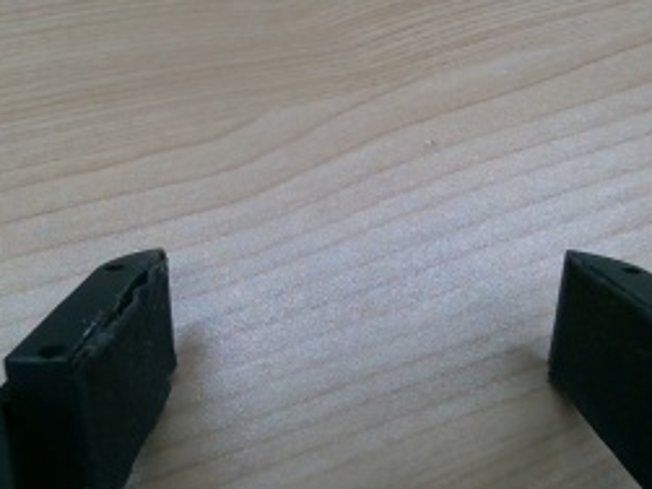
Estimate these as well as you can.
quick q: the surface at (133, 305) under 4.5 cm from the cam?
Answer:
no
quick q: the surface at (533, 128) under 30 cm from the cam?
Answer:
yes
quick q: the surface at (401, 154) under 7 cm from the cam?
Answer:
no
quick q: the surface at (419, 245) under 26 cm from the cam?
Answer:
yes
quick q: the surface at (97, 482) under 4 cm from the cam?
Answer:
no
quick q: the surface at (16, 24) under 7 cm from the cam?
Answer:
no
